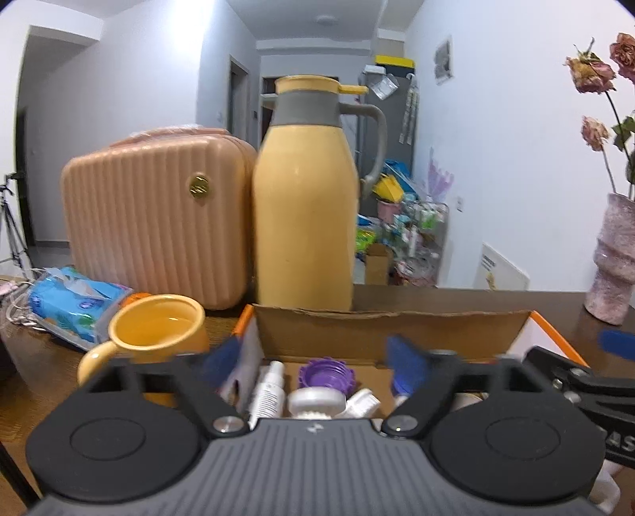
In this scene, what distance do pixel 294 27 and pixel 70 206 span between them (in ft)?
13.291

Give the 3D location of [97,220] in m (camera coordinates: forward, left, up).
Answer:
(0.330, 0.307, 0.063)

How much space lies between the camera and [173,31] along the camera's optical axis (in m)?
1.832

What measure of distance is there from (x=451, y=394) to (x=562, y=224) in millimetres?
1051

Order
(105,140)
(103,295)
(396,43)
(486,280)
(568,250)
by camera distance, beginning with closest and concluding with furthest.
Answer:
(103,295)
(568,250)
(486,280)
(105,140)
(396,43)

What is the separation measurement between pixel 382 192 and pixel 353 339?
235.6 cm

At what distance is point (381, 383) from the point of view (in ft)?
0.924

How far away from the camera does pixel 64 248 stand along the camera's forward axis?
8.492 feet

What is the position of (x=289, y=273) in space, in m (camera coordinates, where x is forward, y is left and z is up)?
(0.359, 0.032, -0.010)

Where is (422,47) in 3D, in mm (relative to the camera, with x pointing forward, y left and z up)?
(2053, -977, 2002)

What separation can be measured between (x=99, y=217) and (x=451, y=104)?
6.739 ft

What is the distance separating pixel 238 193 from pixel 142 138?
0.204m

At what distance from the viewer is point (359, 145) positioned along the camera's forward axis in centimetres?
268.5

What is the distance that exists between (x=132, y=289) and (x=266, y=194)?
0.732 feet

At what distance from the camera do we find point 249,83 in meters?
3.464

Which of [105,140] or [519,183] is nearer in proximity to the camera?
[519,183]

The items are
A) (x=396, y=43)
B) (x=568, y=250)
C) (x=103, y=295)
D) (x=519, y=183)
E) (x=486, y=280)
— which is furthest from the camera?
(x=396, y=43)

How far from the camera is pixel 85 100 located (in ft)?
6.722

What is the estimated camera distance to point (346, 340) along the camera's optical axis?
298 mm

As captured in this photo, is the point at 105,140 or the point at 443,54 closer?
the point at 443,54

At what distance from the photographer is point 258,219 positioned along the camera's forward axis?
35.0cm

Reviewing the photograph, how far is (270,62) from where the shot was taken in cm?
372.7

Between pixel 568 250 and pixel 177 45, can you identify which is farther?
pixel 177 45
